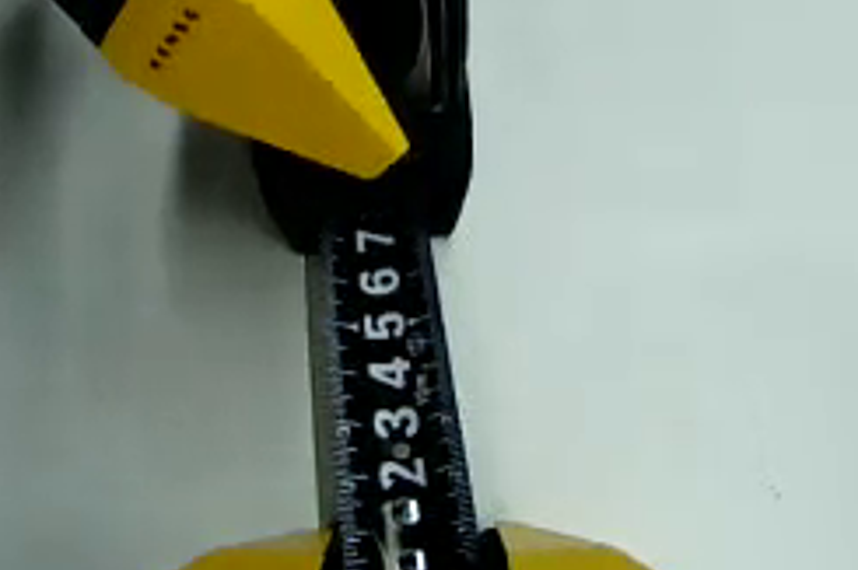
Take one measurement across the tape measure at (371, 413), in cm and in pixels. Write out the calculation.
Physical size ≈ 2.3 cm
Opposite edges: (321, 419), (454, 404)
Size in the image = √((454 - 321)² + (419 - 404)²) = 134 px
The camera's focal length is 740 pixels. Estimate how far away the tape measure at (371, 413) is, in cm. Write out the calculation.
Distance = focal length · physical size / size in the image = 740 · 2.3 / 134 = 12.7 cm
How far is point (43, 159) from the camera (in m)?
0.183
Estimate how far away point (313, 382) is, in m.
0.142
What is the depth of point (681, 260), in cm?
15.5
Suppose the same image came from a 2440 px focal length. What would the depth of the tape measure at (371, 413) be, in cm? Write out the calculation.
Distance = focal length · physical size / size in the image = 2440 · 2.3 / 134 = 41.9 cm
